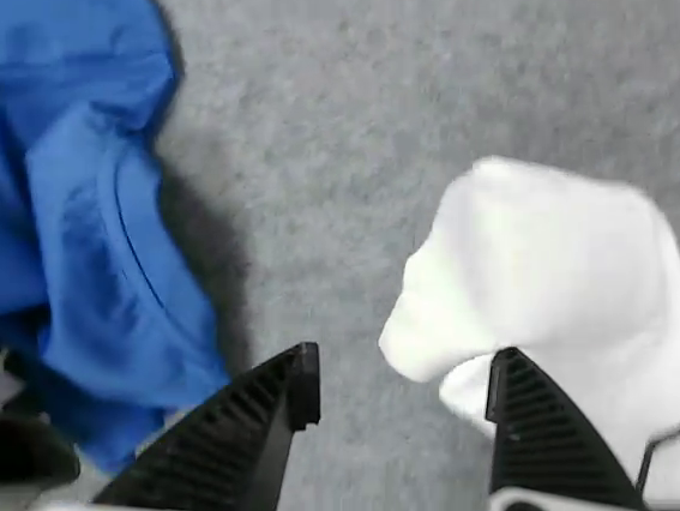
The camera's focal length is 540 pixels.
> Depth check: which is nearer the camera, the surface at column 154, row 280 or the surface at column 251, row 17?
The surface at column 154, row 280 is closer.
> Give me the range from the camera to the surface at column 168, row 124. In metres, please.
Approximately 0.260 meters.
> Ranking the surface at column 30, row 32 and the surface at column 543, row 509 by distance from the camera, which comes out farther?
the surface at column 30, row 32
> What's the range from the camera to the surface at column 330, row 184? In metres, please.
Somewhere near 0.260 meters.
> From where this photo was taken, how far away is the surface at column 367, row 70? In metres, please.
The depth is 0.257 meters.
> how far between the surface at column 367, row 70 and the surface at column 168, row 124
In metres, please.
About 0.098 meters, straight-line.
